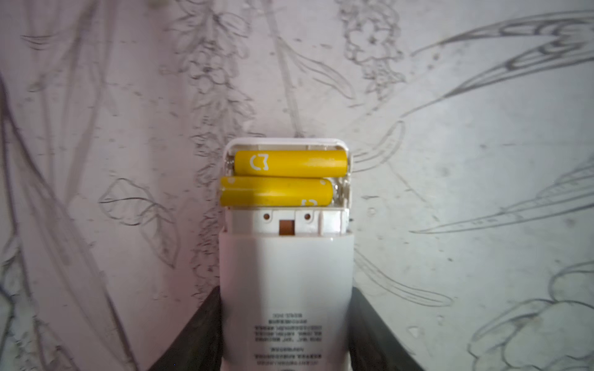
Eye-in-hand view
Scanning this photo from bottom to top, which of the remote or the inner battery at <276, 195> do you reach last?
The inner battery

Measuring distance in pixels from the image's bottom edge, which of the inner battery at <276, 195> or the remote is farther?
The inner battery

